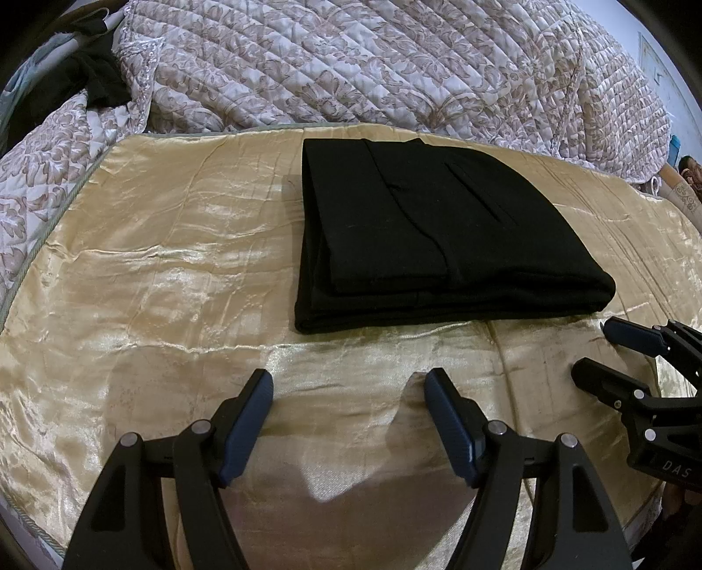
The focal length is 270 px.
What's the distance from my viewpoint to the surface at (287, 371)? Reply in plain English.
The distance between the lens and the surface at (287, 371) is 11.9 centimetres.
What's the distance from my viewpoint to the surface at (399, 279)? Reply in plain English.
The distance between the lens and the surface at (399, 279) is 11.1 centimetres.
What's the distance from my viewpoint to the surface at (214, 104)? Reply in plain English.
The distance between the lens and the surface at (214, 104) is 28.5 centimetres.
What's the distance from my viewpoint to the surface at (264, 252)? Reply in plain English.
The distance between the lens and the surface at (264, 252) is 17.4 centimetres.
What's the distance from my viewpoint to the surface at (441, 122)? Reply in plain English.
The distance between the lens and the surface at (441, 122) is 33.9 centimetres.
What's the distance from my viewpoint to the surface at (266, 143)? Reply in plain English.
The distance between the lens and the surface at (266, 143) is 27.9 centimetres.
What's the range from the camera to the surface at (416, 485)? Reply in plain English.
The distance between the lens and the surface at (416, 485) is 8.5 centimetres.
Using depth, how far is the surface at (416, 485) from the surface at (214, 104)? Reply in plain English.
The straight-line distance between the surface at (416, 485) and the surface at (214, 104) is 47.3 centimetres.
